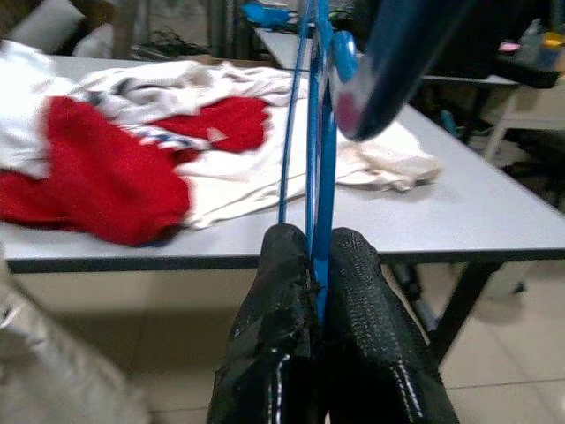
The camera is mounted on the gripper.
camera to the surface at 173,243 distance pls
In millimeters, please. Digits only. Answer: 293
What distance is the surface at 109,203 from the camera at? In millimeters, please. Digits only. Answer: 278
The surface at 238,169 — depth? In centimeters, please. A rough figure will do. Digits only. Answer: 39
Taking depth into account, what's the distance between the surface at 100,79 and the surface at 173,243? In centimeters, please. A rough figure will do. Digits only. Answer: 24
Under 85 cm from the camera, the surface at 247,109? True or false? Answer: true
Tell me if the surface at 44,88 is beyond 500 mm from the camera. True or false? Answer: false
